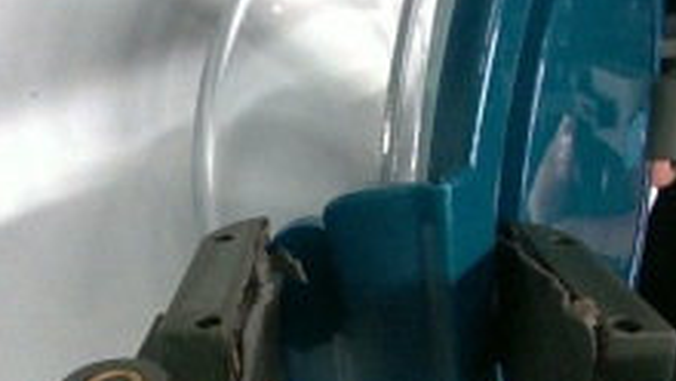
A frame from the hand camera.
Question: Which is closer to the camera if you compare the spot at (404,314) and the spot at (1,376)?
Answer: the spot at (404,314)

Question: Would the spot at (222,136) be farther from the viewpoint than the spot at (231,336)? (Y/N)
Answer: Y

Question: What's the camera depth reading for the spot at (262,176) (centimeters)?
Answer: 19.4 cm

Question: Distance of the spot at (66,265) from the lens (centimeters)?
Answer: 14.1 cm

